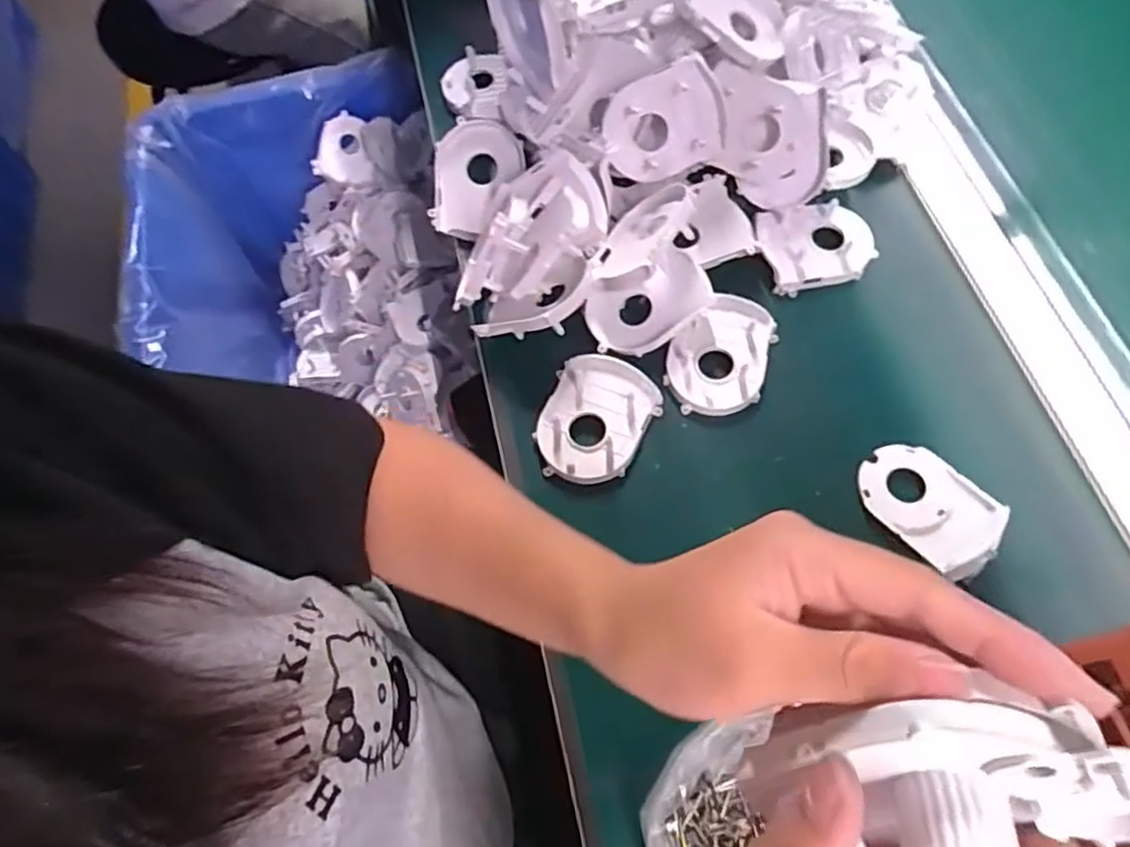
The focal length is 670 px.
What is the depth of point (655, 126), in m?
0.439
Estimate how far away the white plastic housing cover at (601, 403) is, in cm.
43.3
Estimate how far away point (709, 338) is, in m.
0.436
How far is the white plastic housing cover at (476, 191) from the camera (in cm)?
49.4
